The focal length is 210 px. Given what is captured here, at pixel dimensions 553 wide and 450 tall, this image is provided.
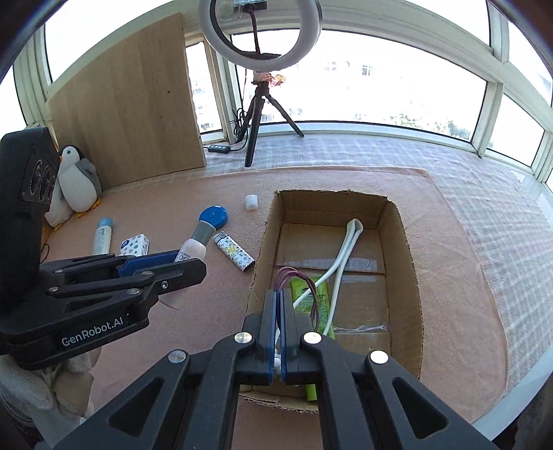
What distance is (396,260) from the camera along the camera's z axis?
9.48 inches

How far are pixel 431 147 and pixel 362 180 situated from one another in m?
0.375

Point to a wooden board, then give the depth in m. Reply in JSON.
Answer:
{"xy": [131, 104], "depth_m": 0.352}

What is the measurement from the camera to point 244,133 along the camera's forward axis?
1.667 feet

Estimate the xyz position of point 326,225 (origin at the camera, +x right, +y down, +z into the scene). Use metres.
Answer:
(0.075, -0.023, 0.323)

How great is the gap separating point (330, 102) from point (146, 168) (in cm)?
54.5

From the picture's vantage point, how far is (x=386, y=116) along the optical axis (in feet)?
1.694

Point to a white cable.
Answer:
(346,250)

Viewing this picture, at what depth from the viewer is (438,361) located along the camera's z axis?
0.594ft

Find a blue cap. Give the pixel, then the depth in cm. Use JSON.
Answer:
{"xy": [105, 222], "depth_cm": 36.3}

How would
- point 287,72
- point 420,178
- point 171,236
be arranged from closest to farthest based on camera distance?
point 171,236, point 420,178, point 287,72

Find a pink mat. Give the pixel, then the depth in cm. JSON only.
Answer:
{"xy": [172, 207], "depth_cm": 39.9}

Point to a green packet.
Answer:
[307, 300]

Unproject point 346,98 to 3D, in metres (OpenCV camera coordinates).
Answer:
(0.199, -0.408, 0.491)

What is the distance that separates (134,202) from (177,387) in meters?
0.518

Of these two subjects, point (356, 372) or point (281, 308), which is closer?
point (356, 372)

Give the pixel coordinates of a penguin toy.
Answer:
(78, 179)

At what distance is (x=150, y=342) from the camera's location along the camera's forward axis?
0.764ft

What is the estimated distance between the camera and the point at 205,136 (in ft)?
1.846

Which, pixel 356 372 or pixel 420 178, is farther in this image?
pixel 420 178

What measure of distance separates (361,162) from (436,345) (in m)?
0.401

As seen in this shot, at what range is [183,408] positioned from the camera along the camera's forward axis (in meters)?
0.050

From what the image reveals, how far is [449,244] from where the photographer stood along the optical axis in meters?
0.284
